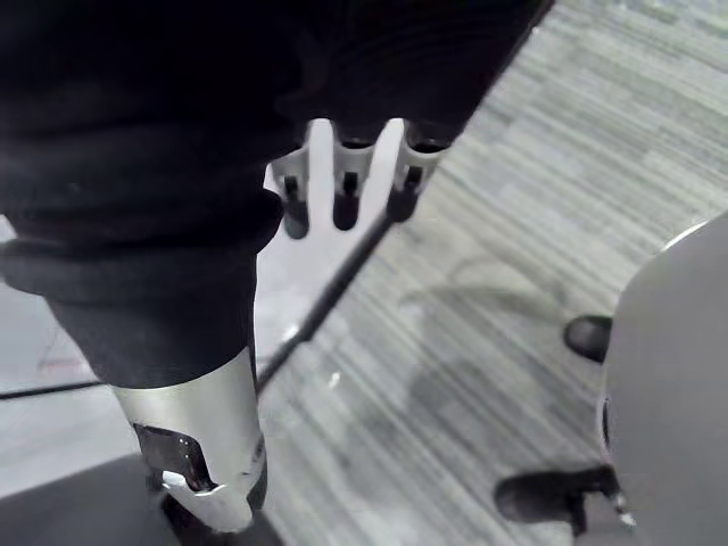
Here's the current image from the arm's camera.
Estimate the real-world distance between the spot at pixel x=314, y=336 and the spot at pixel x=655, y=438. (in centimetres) 62.6 centimetres
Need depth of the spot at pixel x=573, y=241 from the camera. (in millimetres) 541 millimetres
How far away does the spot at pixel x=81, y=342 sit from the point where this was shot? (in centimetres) 5.9 centimetres
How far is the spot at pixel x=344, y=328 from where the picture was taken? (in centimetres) 70.1 centimetres
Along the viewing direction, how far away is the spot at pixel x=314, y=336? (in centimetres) 73.0 centimetres
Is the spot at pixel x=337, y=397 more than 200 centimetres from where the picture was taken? no
